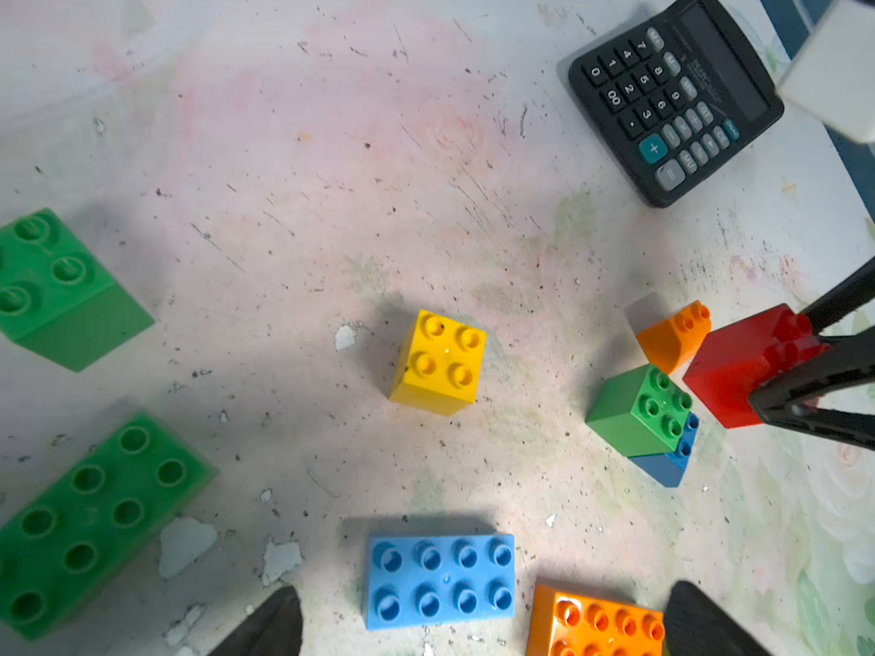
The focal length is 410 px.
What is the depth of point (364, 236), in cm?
21.3
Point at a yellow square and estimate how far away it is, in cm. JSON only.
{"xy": [439, 368], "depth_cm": 16.7}
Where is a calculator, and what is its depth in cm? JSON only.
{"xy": [673, 87], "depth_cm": 30.5}
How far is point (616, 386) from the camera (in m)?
0.228
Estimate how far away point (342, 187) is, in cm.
21.5
